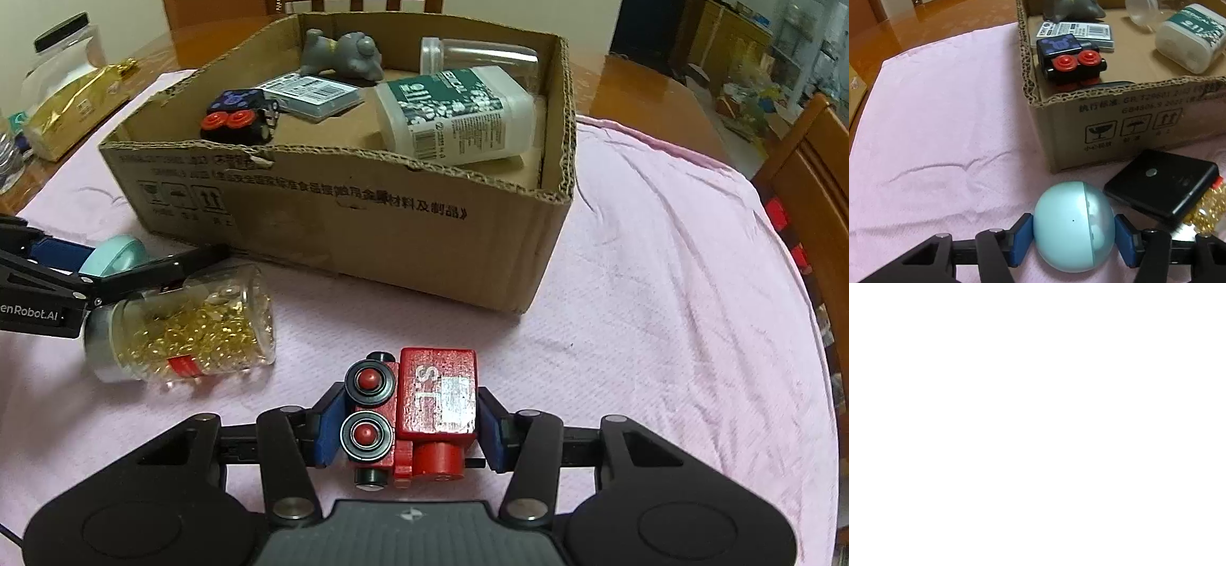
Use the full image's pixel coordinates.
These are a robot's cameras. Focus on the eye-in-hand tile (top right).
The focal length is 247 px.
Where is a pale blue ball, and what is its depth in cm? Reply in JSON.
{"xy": [1074, 231], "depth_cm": 13.1}
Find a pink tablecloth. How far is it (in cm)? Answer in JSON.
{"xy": [945, 124], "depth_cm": 21.2}
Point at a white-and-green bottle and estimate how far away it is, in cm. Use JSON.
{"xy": [1193, 37], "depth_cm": 19.3}
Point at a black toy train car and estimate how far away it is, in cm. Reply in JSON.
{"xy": [1069, 62], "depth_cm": 18.6}
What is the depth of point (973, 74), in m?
0.249
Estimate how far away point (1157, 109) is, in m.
0.146
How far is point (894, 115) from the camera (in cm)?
22.2
